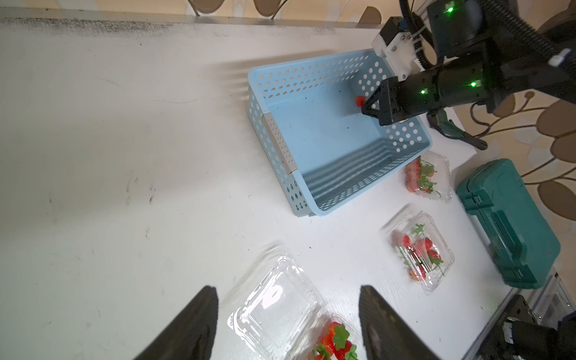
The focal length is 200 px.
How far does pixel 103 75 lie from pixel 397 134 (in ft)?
1.647

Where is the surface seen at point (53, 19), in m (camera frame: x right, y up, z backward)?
(-0.331, 0.213, -0.289)

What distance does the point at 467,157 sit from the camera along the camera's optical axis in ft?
1.809

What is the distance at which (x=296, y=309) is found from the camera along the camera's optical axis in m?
0.289

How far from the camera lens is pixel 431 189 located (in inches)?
16.35

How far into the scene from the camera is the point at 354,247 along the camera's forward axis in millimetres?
351

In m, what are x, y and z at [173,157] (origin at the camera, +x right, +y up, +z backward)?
(-0.162, 0.029, -0.289)

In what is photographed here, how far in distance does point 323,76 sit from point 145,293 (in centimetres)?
40.7

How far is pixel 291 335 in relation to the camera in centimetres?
27.8

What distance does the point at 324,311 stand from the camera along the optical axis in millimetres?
302

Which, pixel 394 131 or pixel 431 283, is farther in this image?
pixel 394 131

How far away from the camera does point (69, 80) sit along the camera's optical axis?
10.72 inches

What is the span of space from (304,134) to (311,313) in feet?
0.892

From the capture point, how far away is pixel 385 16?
0.608 m

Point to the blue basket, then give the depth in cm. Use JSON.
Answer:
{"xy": [313, 149], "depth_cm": 37.7}

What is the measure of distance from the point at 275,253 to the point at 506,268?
533mm

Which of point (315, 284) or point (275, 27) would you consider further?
point (275, 27)

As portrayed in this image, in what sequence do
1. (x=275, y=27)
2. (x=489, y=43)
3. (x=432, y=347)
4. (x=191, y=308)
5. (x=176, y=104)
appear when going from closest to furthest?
(x=191, y=308), (x=489, y=43), (x=176, y=104), (x=432, y=347), (x=275, y=27)
